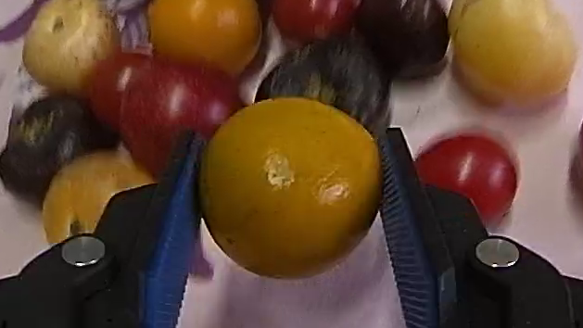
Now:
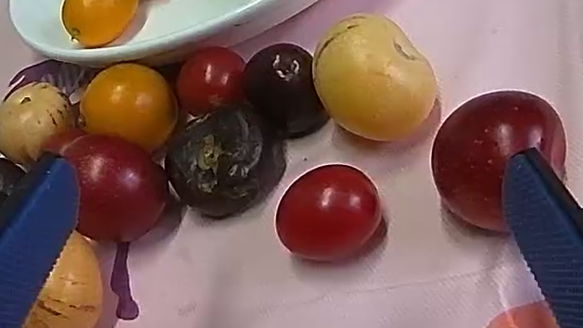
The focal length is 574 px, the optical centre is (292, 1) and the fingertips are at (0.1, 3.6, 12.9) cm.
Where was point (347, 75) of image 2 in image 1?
[496, 32]
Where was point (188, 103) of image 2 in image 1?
[285, 29]
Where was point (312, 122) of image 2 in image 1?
[428, 69]
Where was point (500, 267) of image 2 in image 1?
out of view
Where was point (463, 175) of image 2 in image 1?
out of view
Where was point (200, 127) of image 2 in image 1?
[303, 61]
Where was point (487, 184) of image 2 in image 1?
out of view
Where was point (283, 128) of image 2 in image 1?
[395, 71]
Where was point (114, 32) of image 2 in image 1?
out of view
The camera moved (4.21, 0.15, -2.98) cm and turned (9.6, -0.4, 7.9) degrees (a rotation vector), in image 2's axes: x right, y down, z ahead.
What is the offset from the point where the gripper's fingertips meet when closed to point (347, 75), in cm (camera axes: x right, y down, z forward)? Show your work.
In image 1: (496, 32)
Lens distortion: small
Corrected for the turn = (496, 32) rotated by (-9.6, 0.4, -7.9) degrees = (514, 101)
Disparity in x = 514 − 347 = 167 px
Pixels from centre = 514 − 292 = 222 px
Depth = (focal length × move right − pixels from centre × move ahead) / disparity = (574 × 4.21 − 222 × (-2.98)) / 167 = (2416.54 − (-661.56)) / 167 = 3078.1 / 167 = 18.4 cm
Right of the camera = (x − centre x) × depth / focal length = (347 − 292) × 18.4 / 574 = 1.8 cm
Down from the camera = (y − centre y) × depth / focal length = (75 − 1) × 18.4 / 574 = 2.4 cm
Offset = (right, down, depth) − fingertips = (1.8, 2.4, 18.4) − (0.1, 3.6, 12.9) = (1.7, -1.2, 5.5) cm
Between the fingers? no
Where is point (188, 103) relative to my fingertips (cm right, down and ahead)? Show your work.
In image 1: (285, 29)
Lens distortion: small
Corrected for the turn = (285, 29) rotated by (-9.6, 0.4, -7.9) degrees = (300, 127)
Disparity in x = 300 − 188 = 112 px
Pixels from centre = 300 − 292 = 8 px
Depth = (focal length × move right − pixels from centre × move ahead) / disparity = (574 × 4.21 − 8 × (-2.98)) / 112 = (2416.54 − (-23.84)) / 112 = 2440.38 / 112 = 21.8 cm
Right of the camera ≈ -4.1 cm
Down from the camera ≈ 4.0 cm
Offset = (right, down, depth) − fingertips = (-4.1, 4.0, 21.8) − (0.1, 3.6, 12.9) = (-4.2, 0.4, 8.9) cm
Between the fingers? no
